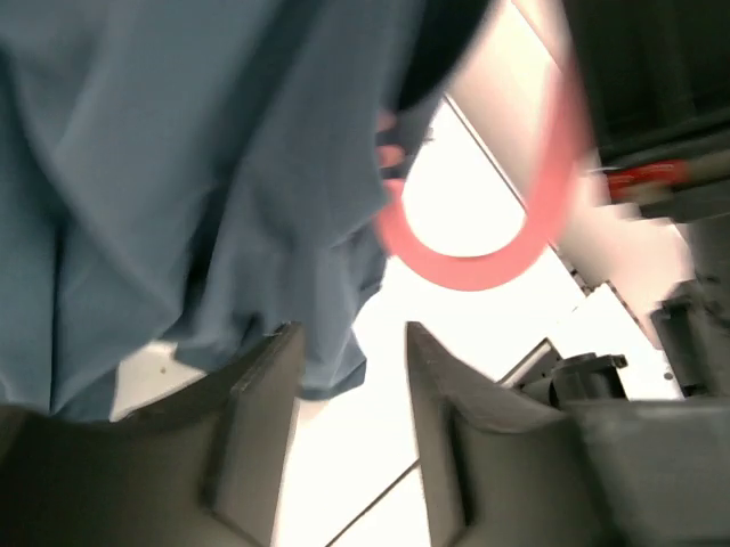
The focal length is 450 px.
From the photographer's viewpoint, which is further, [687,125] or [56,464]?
[687,125]

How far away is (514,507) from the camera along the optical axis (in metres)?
0.052

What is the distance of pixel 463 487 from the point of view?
0.207 ft

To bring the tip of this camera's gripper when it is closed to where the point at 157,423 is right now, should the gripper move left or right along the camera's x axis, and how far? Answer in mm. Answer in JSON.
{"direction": "left", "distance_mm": 25}

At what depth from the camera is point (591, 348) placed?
0.654 m

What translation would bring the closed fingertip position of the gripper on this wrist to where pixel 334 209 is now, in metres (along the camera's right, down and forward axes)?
(-0.010, -0.050, 0.063)

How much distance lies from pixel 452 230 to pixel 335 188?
0.446 metres

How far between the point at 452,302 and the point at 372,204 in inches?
15.75

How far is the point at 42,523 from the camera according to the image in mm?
39

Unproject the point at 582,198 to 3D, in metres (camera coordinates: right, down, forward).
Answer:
(0.342, -0.130, 0.708)

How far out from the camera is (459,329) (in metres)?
0.563

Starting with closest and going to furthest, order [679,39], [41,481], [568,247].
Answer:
[41,481]
[679,39]
[568,247]

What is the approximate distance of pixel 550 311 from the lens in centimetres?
65.4

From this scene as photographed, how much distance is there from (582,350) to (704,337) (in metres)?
0.505

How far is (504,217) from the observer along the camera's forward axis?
69.3 centimetres

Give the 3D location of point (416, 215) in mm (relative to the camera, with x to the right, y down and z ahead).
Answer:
(66, -87, 610)

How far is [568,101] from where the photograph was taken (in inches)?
5.70

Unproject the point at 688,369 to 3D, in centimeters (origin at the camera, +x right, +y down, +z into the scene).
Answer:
(16.4, 4.6, 22.6)

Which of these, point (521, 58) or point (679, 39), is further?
point (521, 58)

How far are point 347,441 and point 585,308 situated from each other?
446 millimetres

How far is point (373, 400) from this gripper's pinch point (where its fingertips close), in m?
0.343

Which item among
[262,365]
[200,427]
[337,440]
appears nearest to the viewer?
[200,427]

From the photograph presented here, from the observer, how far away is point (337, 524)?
408 mm

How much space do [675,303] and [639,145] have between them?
0.131 m

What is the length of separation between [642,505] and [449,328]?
53.7cm

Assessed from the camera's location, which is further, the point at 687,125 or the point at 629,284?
the point at 629,284

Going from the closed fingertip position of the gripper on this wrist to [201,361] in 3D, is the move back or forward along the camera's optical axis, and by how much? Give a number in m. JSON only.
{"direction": "forward", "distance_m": 0.236}
